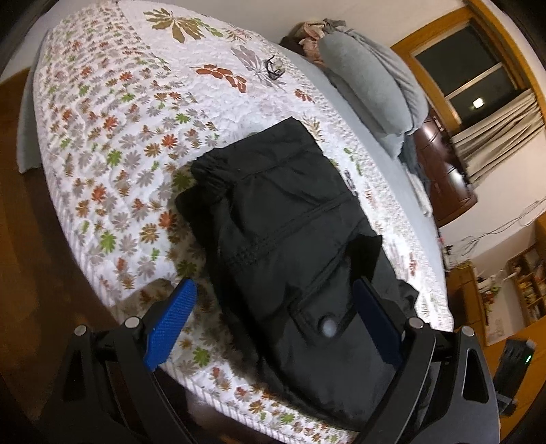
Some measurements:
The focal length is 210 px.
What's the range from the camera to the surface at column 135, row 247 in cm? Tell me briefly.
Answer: Close to 11.4 centimeters.
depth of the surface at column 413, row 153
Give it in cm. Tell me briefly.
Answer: I'd estimate 121.4 centimeters.
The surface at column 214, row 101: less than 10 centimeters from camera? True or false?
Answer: False
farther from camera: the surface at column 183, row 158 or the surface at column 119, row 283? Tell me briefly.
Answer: The surface at column 183, row 158 is deeper.
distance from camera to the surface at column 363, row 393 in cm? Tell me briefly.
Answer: Estimated at 14.0 centimeters.
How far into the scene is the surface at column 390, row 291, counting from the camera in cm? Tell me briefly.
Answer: Somewhere near 21.5 centimeters.
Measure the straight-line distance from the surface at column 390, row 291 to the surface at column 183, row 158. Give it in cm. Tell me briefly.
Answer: Estimated: 25.7 centimeters.
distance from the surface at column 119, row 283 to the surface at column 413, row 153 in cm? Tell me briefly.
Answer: roughly 167.0 centimeters
